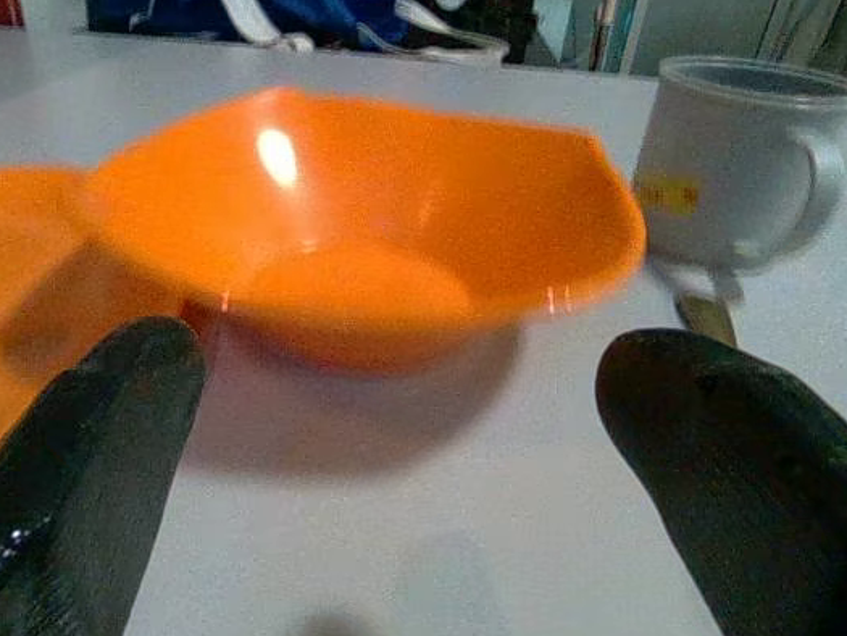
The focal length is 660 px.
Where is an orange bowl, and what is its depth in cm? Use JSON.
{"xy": [376, 234], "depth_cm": 28.8}
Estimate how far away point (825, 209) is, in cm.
24.8
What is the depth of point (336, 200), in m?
0.29
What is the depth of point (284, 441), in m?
0.19
